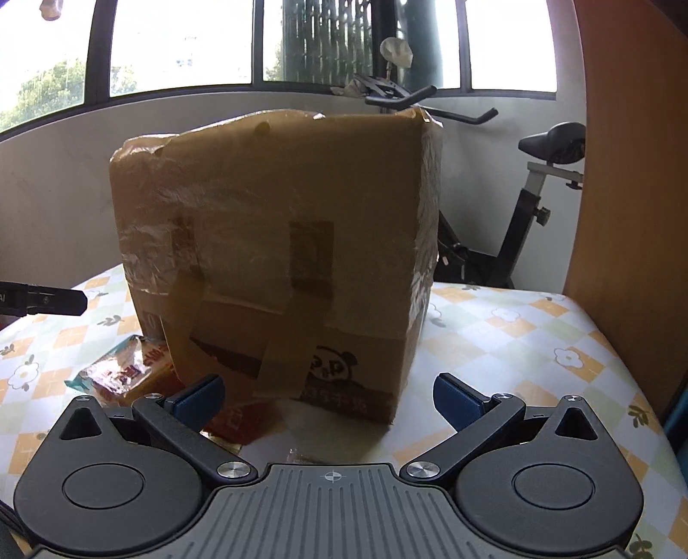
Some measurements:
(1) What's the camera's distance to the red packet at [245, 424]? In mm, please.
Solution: 236
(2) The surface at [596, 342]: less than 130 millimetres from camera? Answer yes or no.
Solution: no
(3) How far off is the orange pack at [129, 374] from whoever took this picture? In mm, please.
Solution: 233
